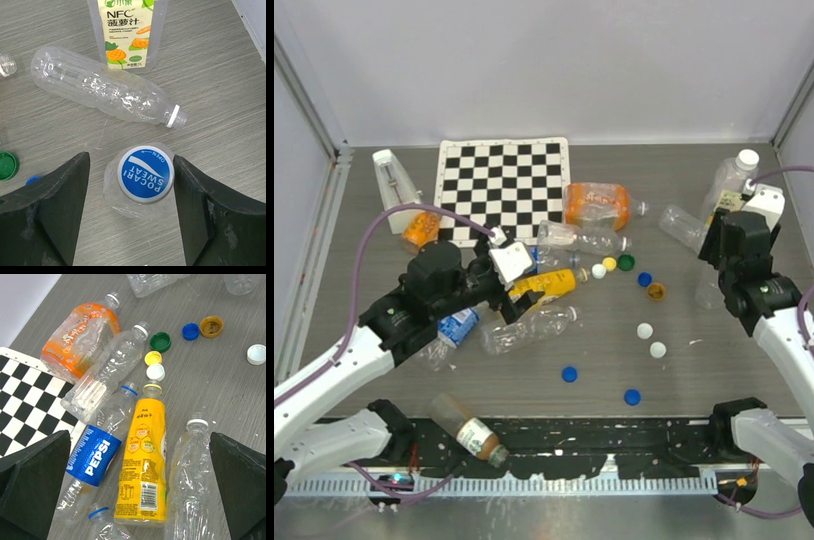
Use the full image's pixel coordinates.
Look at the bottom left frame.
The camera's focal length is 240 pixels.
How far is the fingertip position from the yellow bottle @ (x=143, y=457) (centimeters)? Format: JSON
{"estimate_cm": 16.5}
